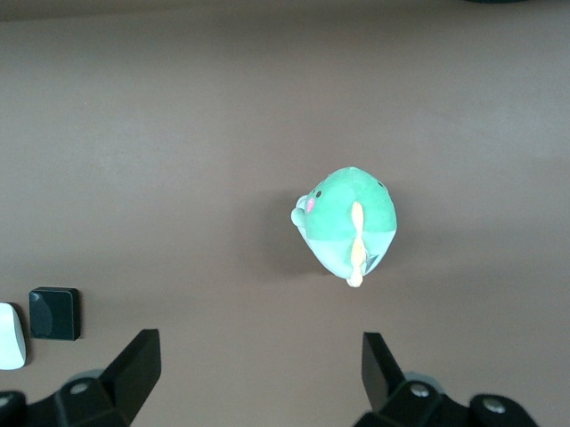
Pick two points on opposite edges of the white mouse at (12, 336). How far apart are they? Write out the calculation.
True size ≈ 10.7 cm
Endpoints: (12, 307), (12, 369)
Size in the image = 369 - 307 = 62 px
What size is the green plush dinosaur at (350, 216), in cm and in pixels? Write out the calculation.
True size ≈ 11.0 cm
Endpoints: (317, 256), (381, 182)
Size in the image = sqrt((381 - 317)^2 + (256 - 182)^2) = 98 px
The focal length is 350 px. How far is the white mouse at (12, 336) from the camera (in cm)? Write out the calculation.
Depth = focal length * true size / size in the image = 350 * 10.7 / 62 = 60.4 cm
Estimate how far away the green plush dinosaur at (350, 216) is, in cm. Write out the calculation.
Depth = focal length * true size / size in the image = 350 * 11.0 / 98 = 39.3 cm
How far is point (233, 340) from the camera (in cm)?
56.6
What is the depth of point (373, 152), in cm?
52.8
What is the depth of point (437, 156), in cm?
52.6
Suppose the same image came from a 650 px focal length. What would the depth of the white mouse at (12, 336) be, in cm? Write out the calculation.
Depth = focal length * true size / size in the image = 650 * 10.7 / 62 = 112.2 cm
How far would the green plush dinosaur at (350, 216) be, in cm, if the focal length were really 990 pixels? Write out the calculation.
Depth = focal length * true size / size in the image = 990 * 11.0 / 98 = 111.1 cm
